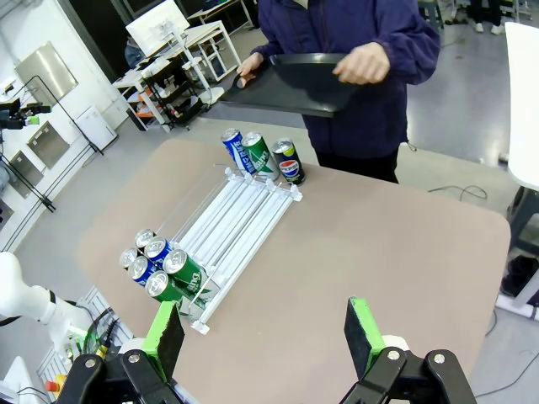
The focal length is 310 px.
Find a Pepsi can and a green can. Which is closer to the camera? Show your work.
Pepsi can: at (283, 149), depth ≈ 66.1 cm
Green can: at (189, 275), depth ≈ 54.1 cm
Compare the depths: 54.1 < 66.1
Answer: green can
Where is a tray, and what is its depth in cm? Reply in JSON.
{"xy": [290, 83], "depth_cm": 75.0}
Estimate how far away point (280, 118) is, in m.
2.547
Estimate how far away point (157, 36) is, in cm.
244.7
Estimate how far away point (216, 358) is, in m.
0.537
